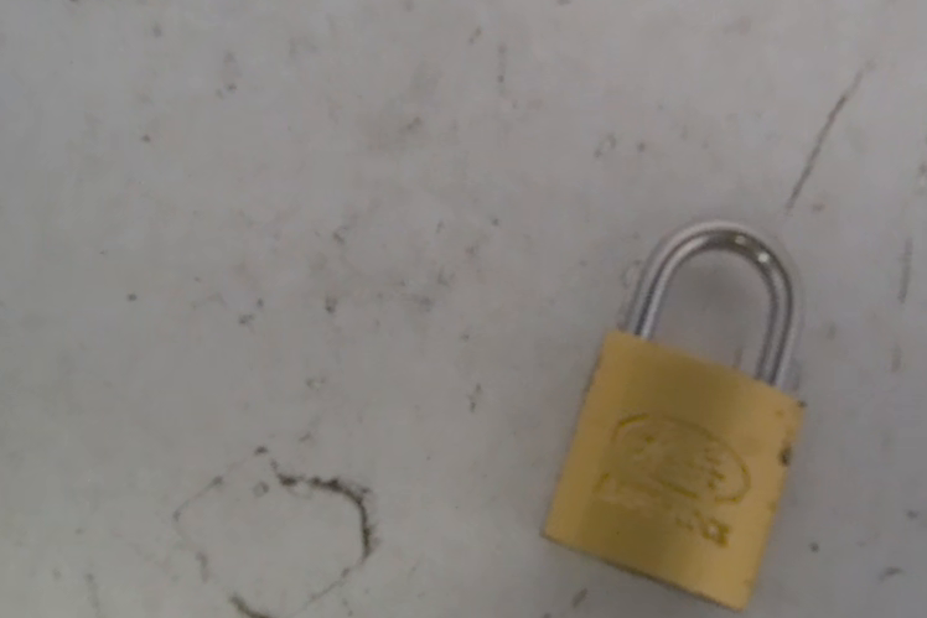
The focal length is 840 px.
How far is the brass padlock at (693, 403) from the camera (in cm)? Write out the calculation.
True span ≈ 2.4 cm
Opposite edges: (594, 373), (796, 435)
Span in pixels = √((796 - 594)² + (435 - 373)²) = 211 px
Distance from the camera = focal length · true span / span in pixels = 840 · 2.4 / 211 = 9.6 cm
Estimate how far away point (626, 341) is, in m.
0.097
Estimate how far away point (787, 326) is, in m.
0.101
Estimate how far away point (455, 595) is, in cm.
10.4
